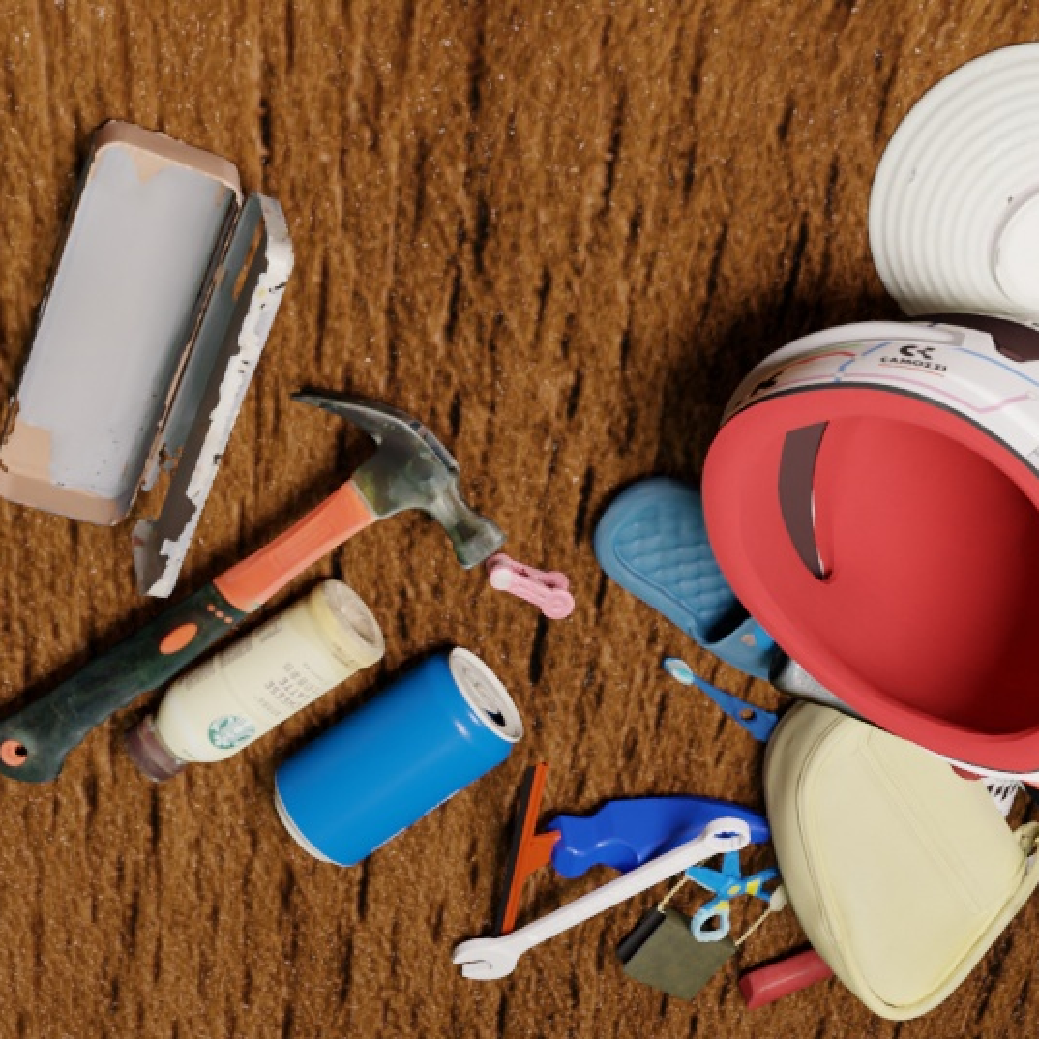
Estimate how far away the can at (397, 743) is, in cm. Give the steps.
Edges: (291, 835), (500, 680)
True size across the line of sight ≈ 16.2 cm
Size in pixels = √((500 − 291)² + (835 − 680)²) = 260 px
Focal length ≈ 1780 px
Depth = focal length × true size / size in pixels = 1780 × 16.2 / 260 = 110.9 cm
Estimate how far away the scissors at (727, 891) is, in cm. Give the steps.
Edges: (693, 915), (776, 879)
True size across the line of sight ≈ 6.4 cm
Size in pixels = √((776 − 693)² + (915 − 879)²) = 90 px
Depth = focal length × true size / size in pixels = 1780 × 6.4 / 90 = 126.6 cm
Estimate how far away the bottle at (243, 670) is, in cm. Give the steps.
Edges: (134, 765), (369, 607)
True size across the line of sight ≈ 16.9 cm
Size in pixels = √((369 − 134)² + (765 − 607)²) = 283 px
Depth = focal length × true size / size in pixels = 1780 × 16.9 / 283 = 106.3 cm
